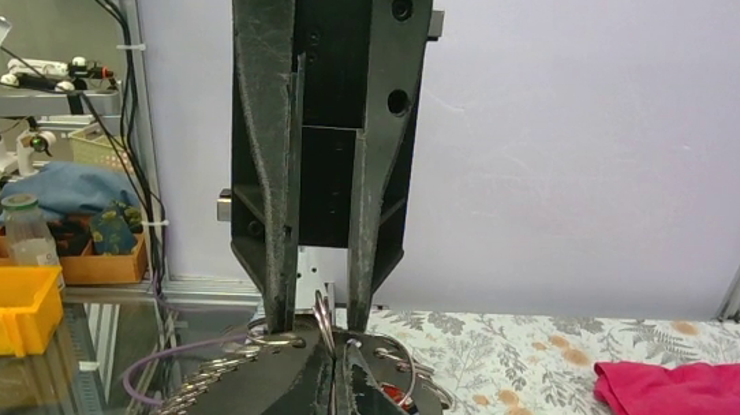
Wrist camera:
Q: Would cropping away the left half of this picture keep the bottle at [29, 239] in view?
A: no
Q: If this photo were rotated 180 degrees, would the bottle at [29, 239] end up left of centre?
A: no
